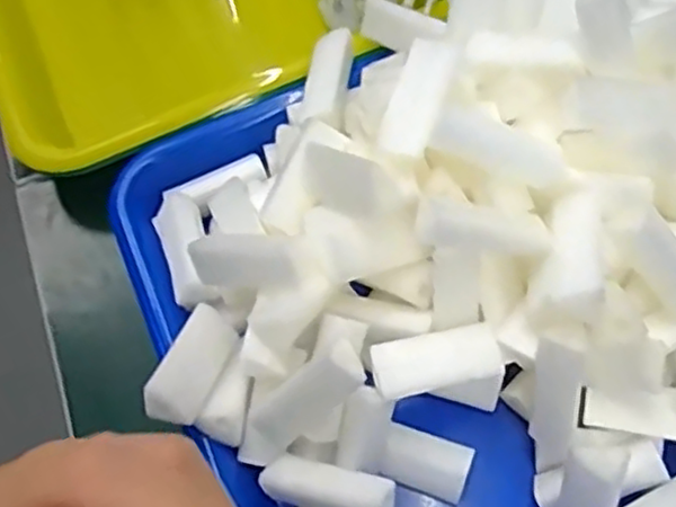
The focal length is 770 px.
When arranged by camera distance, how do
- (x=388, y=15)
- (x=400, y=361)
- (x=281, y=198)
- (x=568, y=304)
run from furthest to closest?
(x=388, y=15)
(x=281, y=198)
(x=400, y=361)
(x=568, y=304)

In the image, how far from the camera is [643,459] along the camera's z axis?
264 millimetres

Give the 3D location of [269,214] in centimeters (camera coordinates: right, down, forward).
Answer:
(-2.7, -1.5, 31.1)

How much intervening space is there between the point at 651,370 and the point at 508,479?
7.4 cm

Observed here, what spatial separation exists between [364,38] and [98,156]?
129 mm

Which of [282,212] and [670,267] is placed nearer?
[670,267]

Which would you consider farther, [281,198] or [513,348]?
[281,198]

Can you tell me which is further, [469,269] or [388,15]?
[388,15]

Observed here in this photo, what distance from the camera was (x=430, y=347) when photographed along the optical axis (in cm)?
27.8

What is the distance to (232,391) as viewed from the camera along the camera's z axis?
28.6 cm

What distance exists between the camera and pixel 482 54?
297 mm

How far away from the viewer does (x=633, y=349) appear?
249 mm

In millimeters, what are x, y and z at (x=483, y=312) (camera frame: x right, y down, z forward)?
(56, 23, 290)

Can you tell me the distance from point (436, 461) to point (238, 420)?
7.6cm

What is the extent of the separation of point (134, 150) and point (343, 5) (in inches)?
5.03

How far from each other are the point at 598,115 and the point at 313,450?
0.161 meters

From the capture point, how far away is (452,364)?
27.3 centimetres

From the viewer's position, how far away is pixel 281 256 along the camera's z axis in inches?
10.99

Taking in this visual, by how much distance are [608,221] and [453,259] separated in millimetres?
58

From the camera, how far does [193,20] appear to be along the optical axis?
45.3 centimetres

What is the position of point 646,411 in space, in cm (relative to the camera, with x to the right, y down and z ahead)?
(11.2, 5.8, 27.2)

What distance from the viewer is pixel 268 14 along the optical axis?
0.462 m

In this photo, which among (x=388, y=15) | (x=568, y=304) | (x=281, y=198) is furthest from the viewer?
(x=388, y=15)
